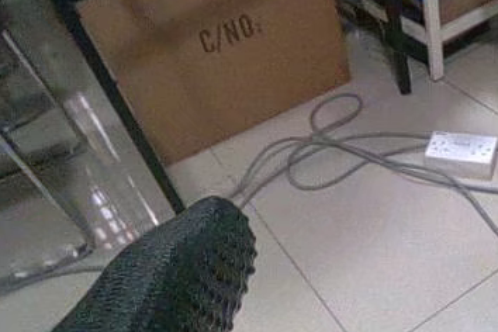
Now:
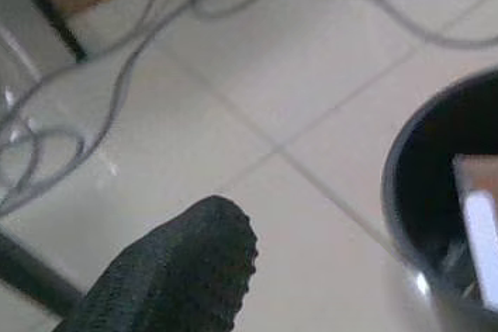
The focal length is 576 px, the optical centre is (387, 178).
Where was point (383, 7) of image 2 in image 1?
[474, 206]
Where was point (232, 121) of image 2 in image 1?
[323, 318]
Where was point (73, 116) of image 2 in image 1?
hidden
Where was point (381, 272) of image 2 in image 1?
out of view
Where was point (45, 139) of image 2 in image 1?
hidden
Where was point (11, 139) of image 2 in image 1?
hidden
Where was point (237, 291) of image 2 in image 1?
on the gripper
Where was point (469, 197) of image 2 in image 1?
out of view
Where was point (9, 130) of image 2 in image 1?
hidden
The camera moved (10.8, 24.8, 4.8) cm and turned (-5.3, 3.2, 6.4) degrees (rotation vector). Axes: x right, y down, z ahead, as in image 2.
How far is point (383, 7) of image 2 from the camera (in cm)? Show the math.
Match in image 1: (474, 206)
Lens distortion: small
Corrected for the turn = (474, 206) rotated by (5.3, -3.2, -6.4) degrees = (441, 145)
Parallax in y = 145 − 7 = 138 px
Pixels from centre = 145 − 178 = -33 px
Depth = (focal length × move down − pixels from centre × move ahead) / parallax = (576 × 24.8 − (-33) × 4.8) / 138 = (14284.8 − (-158.4)) / 138 = 14443.2 / 138 = 104.7 cm
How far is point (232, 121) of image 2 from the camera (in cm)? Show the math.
Match in image 1: (323, 318)
Lens distortion: small
Corrected for the turn = (323, 318) rotated by (5.3, -3.2, -6.4) degrees = (305, 271)
Parallax in y = 271 − 121 = 150 px
Pixels from centre = 271 − 178 = 93 px
Depth = (focal length × move down − pixels from centre × move ahead) / parallax = (576 × 24.8 − 93 × 4.8) / 150 = (14284.8 − 446.4) / 150 = 13838.4 / 150 = 92.3 cm
